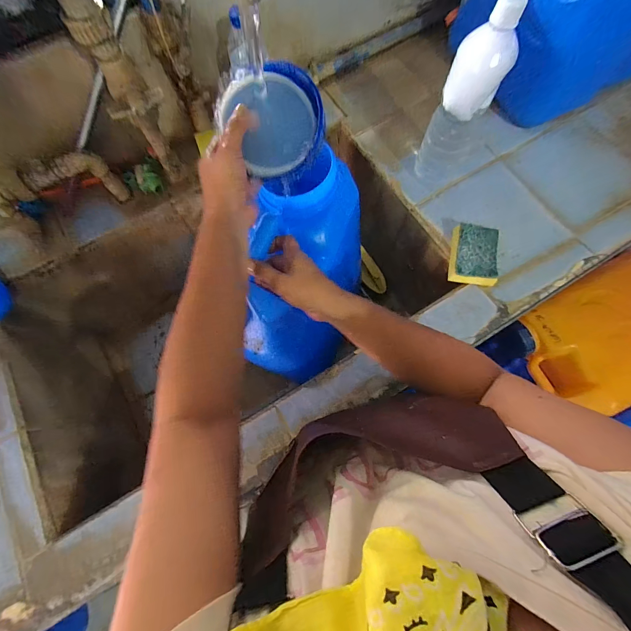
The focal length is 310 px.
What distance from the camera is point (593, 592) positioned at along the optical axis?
0.141m

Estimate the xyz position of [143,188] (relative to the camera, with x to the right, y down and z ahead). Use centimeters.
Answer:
(-32.6, -24.1, 58.1)

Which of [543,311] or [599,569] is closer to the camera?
[599,569]

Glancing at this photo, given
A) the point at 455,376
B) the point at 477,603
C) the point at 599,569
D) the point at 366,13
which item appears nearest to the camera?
the point at 477,603

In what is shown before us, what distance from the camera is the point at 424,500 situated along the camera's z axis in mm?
188

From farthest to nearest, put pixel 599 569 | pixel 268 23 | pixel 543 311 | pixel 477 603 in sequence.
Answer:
pixel 543 311 > pixel 268 23 > pixel 599 569 > pixel 477 603

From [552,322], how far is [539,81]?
581 millimetres

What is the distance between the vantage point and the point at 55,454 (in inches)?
19.55

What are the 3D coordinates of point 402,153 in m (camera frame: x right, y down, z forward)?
(0.176, -0.325, 0.623)

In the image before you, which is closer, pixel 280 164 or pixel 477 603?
pixel 477 603

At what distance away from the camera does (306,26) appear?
0.592 m

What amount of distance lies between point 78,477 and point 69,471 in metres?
0.019

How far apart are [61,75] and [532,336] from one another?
3.538 ft

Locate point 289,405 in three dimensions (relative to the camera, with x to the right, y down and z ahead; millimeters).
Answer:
(-41, 140, 473)

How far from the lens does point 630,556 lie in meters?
0.148

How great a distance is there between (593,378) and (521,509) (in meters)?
0.816

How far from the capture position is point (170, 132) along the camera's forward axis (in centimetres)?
58.6

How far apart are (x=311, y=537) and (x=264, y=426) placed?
0.888 feet

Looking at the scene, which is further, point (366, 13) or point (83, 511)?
point (366, 13)

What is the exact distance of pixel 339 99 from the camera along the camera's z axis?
0.669m

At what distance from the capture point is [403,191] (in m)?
0.595

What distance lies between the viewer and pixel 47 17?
0.378m

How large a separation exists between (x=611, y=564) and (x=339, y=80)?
0.811 m
